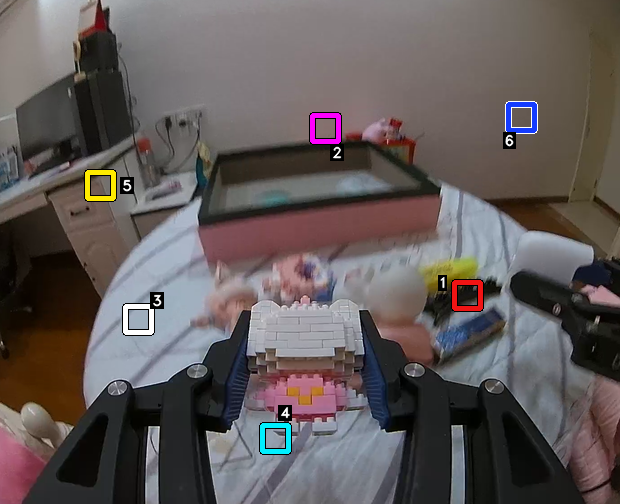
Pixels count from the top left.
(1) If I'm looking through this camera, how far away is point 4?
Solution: 140 mm
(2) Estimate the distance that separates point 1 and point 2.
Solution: 1348 mm
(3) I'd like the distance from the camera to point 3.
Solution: 215 mm
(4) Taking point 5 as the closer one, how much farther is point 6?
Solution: 691 mm
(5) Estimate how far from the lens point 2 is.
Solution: 1377 mm
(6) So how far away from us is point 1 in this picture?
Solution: 223 mm
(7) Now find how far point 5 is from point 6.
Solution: 2664 mm
